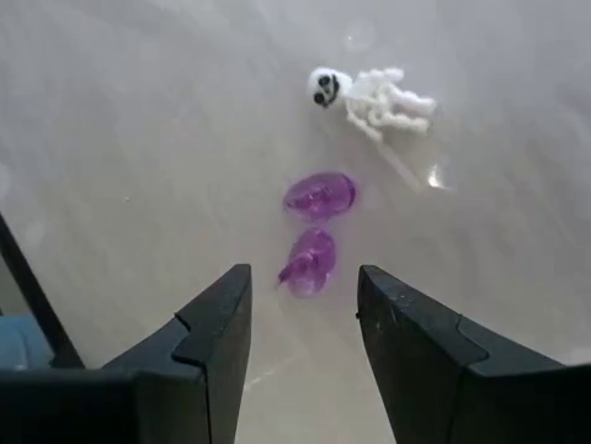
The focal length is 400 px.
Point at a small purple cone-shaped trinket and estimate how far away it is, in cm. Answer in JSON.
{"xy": [307, 270], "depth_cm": 12.9}
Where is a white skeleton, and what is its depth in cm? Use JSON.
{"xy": [369, 96], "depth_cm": 10.6}
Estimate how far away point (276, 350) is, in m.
0.138
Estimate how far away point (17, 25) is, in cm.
18.7
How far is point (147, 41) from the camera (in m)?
0.151
